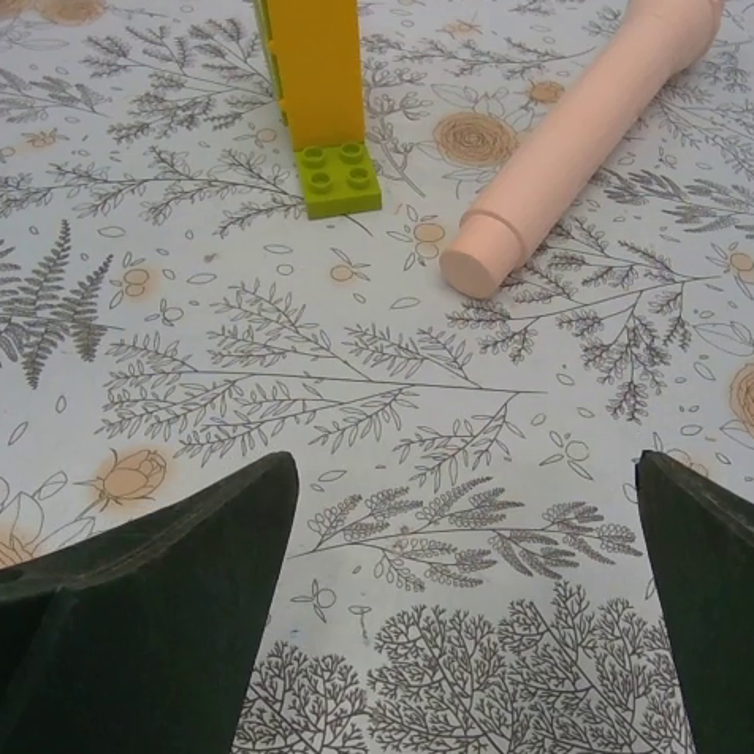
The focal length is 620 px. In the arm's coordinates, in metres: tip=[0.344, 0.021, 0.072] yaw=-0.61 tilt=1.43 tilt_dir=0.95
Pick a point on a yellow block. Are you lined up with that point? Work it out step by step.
Yellow block: at (314, 43)
Spot straight below the gripper: (449, 545)
Offset right in the image ≈ -0.058 m
Offset up in the image ≈ 0.168 m
Image right, in the arm's axes = (cos(yaw), sin(yaw)) = (cos(-0.61), sin(-0.61)) = (0.820, -0.573)
Image up, in the arm's axes = (-sin(yaw), cos(yaw)) = (0.573, 0.820)
Move = offset right · image right + offset up · image up = -0.058 · (0.820, -0.573) + 0.168 · (0.573, 0.820) = (0.049, 0.171) m
Goal = tip + move = (0.344, 0.021) + (0.049, 0.171) = (0.393, 0.192) m
Length of the move = √(0.049² + 0.171²) = 0.178 m
Lined up (within 0.02 m)? 0.178 ≥ 0.02, so no
